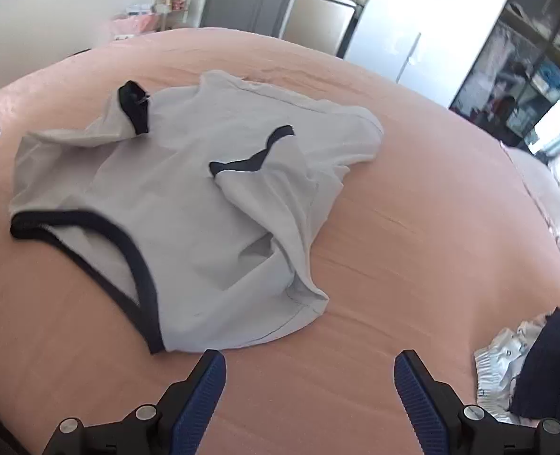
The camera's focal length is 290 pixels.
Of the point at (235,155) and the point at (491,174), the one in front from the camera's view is the point at (235,155).
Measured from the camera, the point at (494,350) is 17.8 cm away.
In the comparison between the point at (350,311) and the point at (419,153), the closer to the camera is the point at (350,311).
